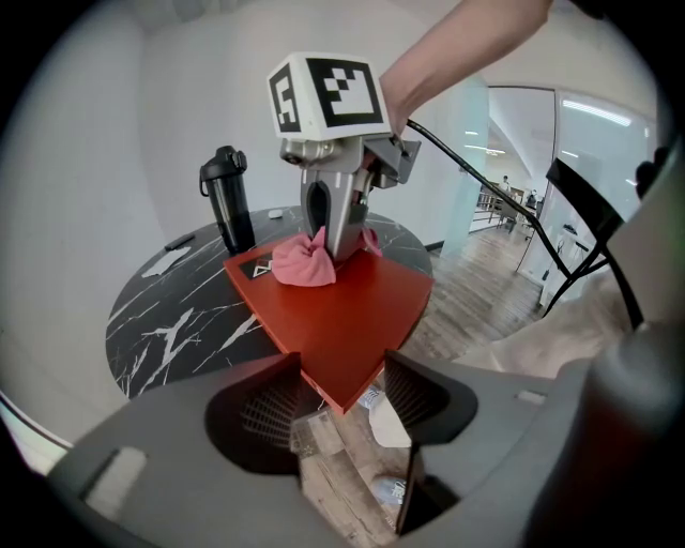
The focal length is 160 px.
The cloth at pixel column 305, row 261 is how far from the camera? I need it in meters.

0.153 meters

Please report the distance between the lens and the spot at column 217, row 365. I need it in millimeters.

123 millimeters

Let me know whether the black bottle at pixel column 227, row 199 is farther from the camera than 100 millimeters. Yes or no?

Yes

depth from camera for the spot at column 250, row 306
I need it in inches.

5.9 inches

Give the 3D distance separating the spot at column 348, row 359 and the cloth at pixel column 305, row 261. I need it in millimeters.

95 millimeters

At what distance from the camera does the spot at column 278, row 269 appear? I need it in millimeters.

155 millimeters

